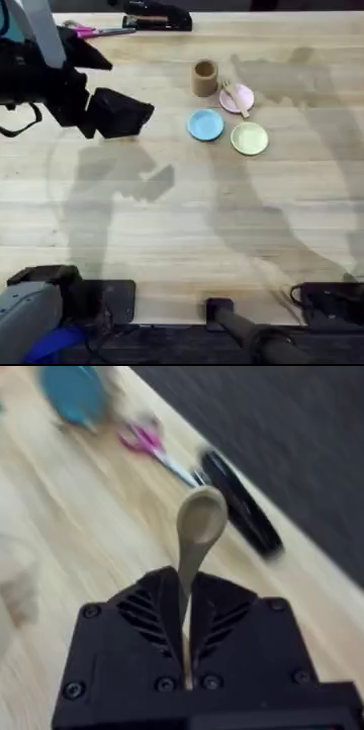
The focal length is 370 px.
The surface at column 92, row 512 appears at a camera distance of 23 in.
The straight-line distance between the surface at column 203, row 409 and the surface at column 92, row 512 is 58 in.
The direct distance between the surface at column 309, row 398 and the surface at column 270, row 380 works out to 9 in.
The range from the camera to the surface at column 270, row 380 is 77 in.
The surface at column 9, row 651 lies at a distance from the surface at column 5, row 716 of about 3 in.
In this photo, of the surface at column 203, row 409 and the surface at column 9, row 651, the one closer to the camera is the surface at column 9, row 651.
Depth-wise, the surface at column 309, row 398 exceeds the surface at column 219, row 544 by 52 in.
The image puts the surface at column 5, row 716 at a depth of 18 in.
